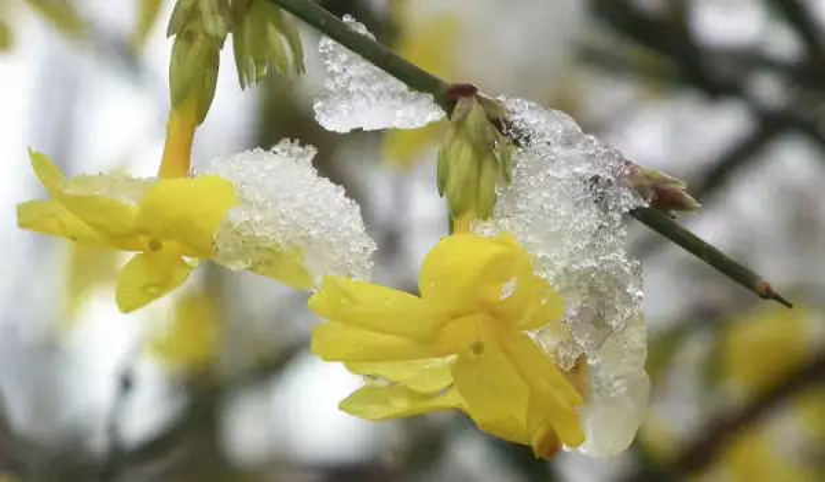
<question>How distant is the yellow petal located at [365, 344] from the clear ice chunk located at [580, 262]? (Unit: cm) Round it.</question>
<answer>That's roughly 2 centimeters.</answer>
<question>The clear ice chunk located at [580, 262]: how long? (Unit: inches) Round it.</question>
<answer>I'd guess 1 inch.</answer>
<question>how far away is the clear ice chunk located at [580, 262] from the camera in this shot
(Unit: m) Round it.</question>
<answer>Around 0.11 meters.</answer>
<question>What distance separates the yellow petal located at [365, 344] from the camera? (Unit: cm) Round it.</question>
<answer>Estimated at 11 centimeters.</answer>
